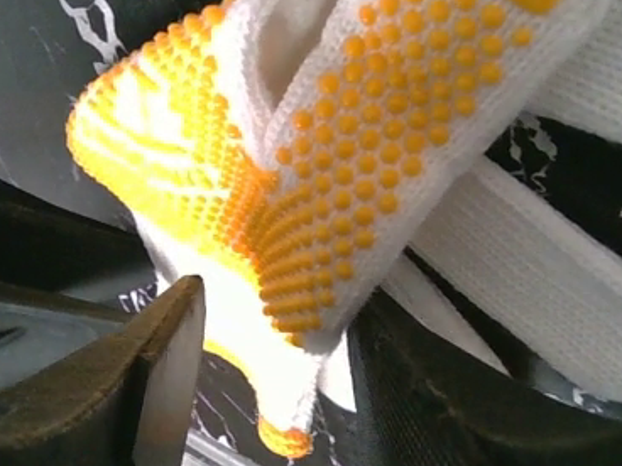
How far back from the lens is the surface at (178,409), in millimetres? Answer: 112 millimetres.
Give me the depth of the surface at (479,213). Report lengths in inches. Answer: 4.8 inches.
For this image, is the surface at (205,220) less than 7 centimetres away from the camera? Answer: No.
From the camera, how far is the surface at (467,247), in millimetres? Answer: 129 millimetres.
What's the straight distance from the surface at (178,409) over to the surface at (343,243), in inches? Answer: 1.6 inches.
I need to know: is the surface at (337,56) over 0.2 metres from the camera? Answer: No.
